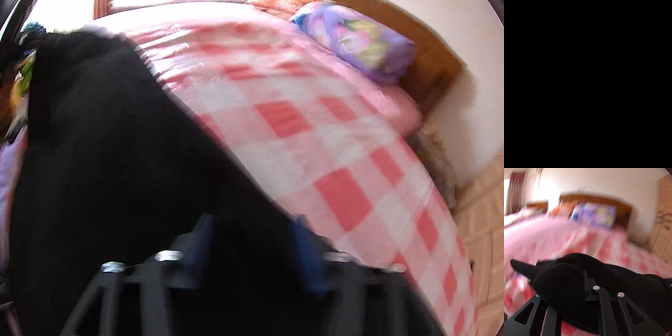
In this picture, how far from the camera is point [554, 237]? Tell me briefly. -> Its depth is about 62.9 centimeters.
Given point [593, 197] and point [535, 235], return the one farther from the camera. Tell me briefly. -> Point [593, 197] is further away.
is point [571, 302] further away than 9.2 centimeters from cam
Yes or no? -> no
